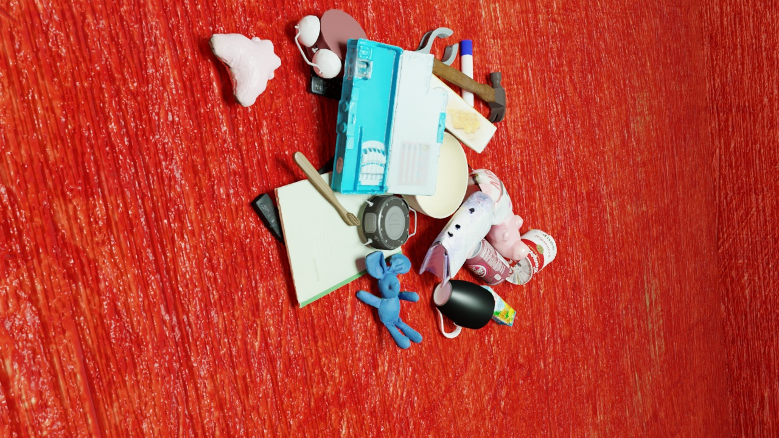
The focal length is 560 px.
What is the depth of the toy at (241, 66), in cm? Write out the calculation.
Edge pixels: (215, 33), (250, 105)
True span across the line of sight ~ 10.8 cm
Span in pixels = sqrt((250 - 215)**2 + (105 - 33)**2) = 80 px
Depth = focal length * true span / span in pixels = 560 * 10.8 / 80 = 75.6 cm
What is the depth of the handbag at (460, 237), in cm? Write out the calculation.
Edge pixels: (482, 192), (420, 274)
True span across the line of sight ~ 18.8 cm
Span in pixels = sqrt((482 - 420)**2 + (274 - 192)**2) = 103 px
Depth = focal length * true span / span in pixels = 560 * 18.8 / 103 = 102.2 cm
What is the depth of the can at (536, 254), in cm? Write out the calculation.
Edge pixels: (543, 231), (521, 285)
True span across the line of sight ~ 12.9 cm
Span in pixels = sqrt((543 - 521)**2 + (285 - 231)**2) = 58 px
Depth = focal length * true span / span in pixels = 560 * 12.9 / 58 = 124.6 cm
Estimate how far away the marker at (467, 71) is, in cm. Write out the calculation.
Edge pixels: (467, 39), (469, 105)
True span across the line of sight ~ 13.4 cm
Span in pixels = sqrt((469 - 467)**2 + (105 - 39)**2) = 66 px
Depth = focal length * true span / span in pixels = 560 * 13.4 / 66 = 113.7 cm
